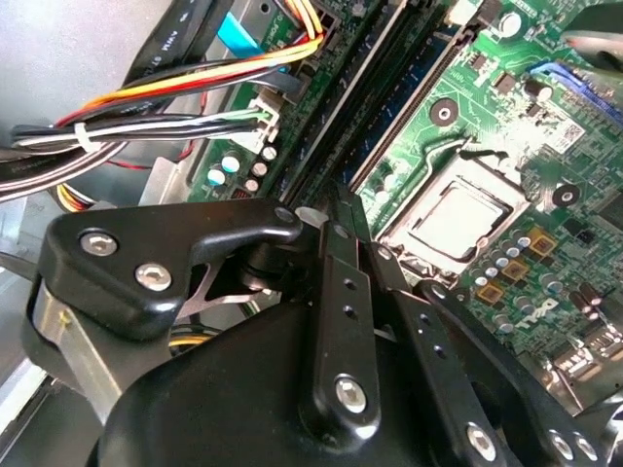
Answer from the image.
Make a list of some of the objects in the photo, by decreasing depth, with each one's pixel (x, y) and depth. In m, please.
- multicolored wire bundle: [183, 337], 0.198 m
- green computer motherboard: [489, 177], 0.174 m
- multicolored wire bundle: [69, 198], 0.162 m
- blue cable: [556, 70], 0.143 m
- multicolored wire bundle: [40, 158], 0.122 m
- blue cable: [231, 32], 0.116 m

